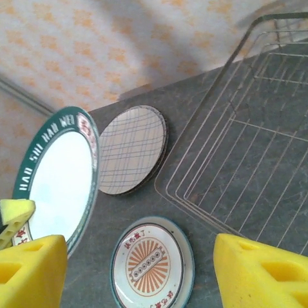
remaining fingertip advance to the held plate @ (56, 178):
18.2 cm
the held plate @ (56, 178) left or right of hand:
Left
